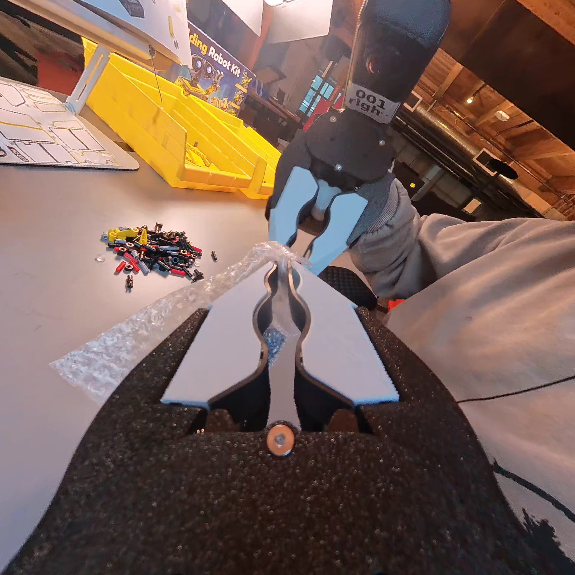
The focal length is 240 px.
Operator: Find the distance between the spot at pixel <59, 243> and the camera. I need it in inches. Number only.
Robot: 9.5
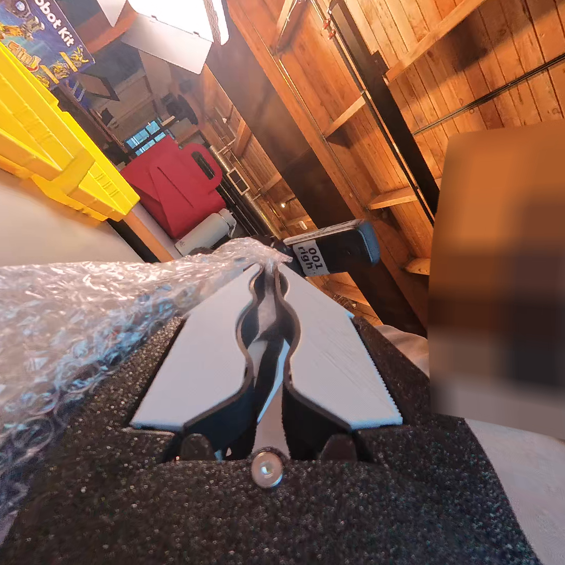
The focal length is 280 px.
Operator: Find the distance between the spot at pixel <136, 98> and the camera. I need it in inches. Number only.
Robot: 177.8
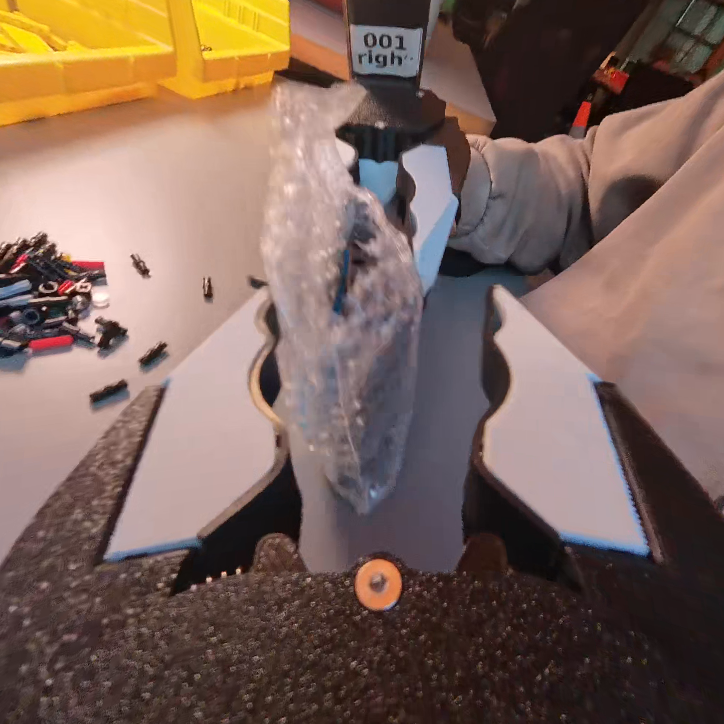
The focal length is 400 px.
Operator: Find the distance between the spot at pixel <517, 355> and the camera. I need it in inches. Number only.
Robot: 3.9
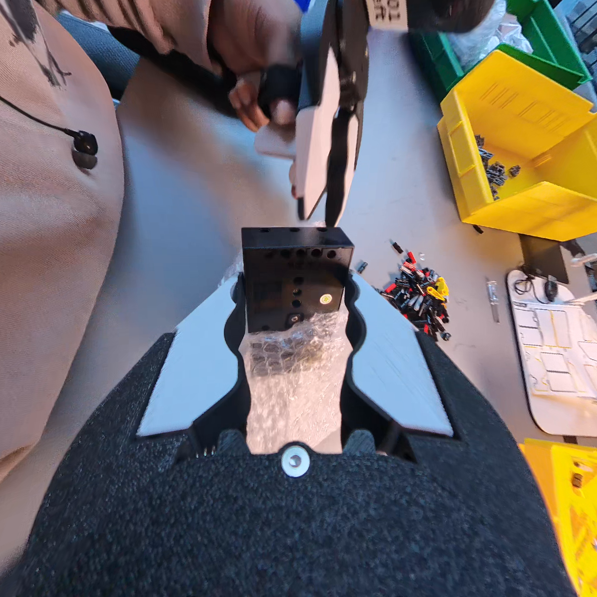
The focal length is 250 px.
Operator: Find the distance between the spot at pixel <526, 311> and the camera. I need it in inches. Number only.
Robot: 14.3
